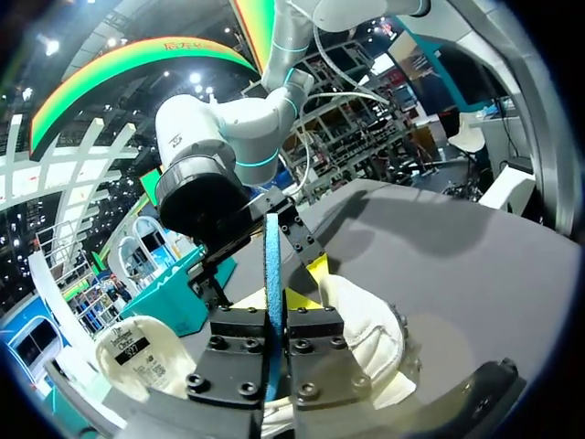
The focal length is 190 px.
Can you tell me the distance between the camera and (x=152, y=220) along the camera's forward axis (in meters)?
4.49

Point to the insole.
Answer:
(272, 261)

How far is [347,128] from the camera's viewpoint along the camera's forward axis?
2.12m

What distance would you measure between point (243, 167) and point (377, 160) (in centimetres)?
235.8

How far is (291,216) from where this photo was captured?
6.91 inches

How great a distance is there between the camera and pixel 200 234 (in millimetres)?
174

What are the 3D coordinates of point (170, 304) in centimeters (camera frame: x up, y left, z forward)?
(-19.6, 26.3, 35.5)

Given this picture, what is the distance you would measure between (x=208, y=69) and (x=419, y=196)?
220.79 inches

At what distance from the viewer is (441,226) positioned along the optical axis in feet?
0.76

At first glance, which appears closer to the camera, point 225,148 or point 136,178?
point 225,148

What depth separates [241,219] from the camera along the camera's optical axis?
179 millimetres

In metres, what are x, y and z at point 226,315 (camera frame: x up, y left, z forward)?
(-0.044, 0.027, 0.077)

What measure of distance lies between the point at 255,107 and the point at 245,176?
0.13m

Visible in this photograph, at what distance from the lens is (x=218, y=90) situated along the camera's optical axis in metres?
4.32

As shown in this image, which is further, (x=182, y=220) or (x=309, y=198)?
(x=309, y=198)

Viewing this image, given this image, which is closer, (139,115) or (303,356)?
(303,356)

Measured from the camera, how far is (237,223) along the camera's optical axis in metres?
0.18

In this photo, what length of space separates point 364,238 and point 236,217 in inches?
10.97
